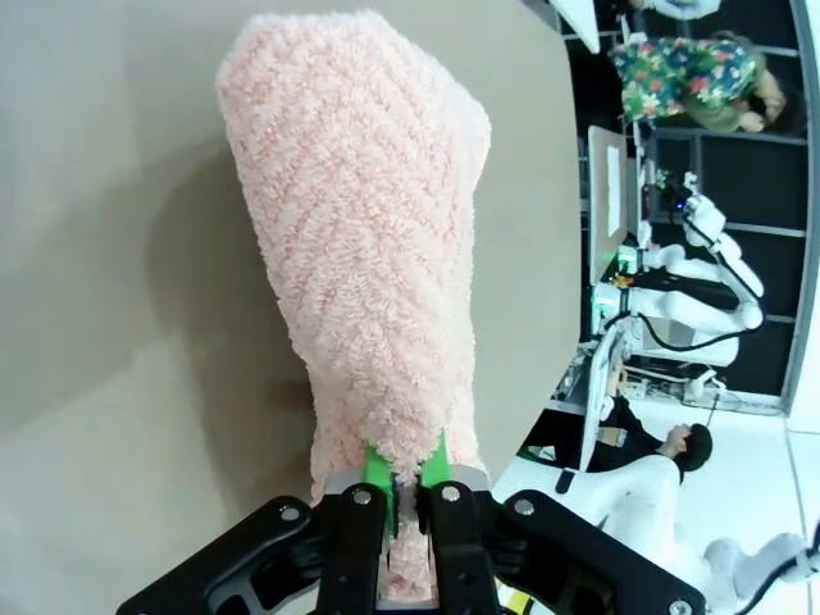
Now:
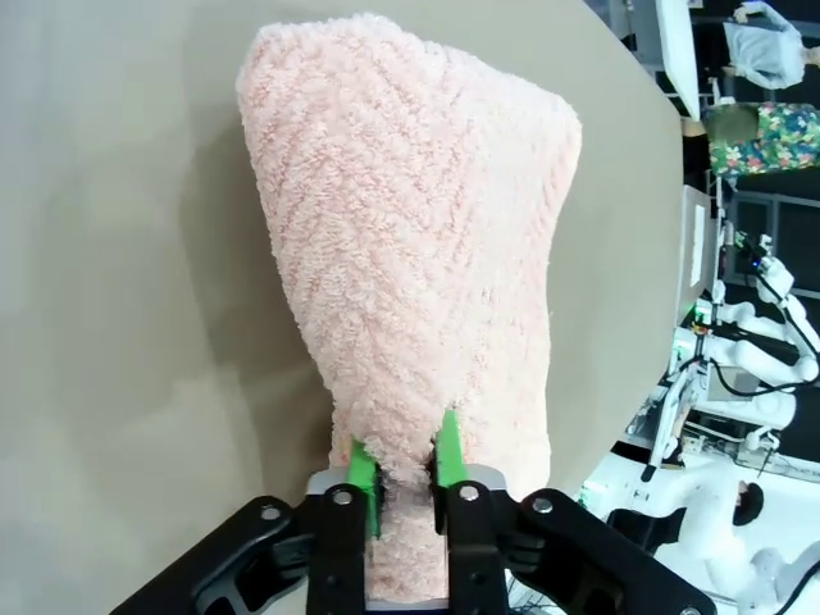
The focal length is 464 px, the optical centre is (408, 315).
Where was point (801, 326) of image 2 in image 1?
[737, 269]
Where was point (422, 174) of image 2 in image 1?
moved
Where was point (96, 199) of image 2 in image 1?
out of view
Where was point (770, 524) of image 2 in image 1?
[727, 463]
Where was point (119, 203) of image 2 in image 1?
out of view
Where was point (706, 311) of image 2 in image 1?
[631, 259]
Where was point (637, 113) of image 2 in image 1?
[472, 33]
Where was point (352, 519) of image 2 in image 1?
on the gripper
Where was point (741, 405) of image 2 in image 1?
[679, 350]
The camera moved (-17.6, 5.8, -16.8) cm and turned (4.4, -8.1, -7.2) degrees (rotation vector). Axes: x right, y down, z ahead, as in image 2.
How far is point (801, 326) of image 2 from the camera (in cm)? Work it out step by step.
Match in image 1: (737, 269)
Lens distortion: too large to triangulate
Estimated depth ≈ 148.1 cm
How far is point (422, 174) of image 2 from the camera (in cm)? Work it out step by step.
Match in image 1: it moved, so can't triangulate
Estimated depth ≈ 13.1 cm
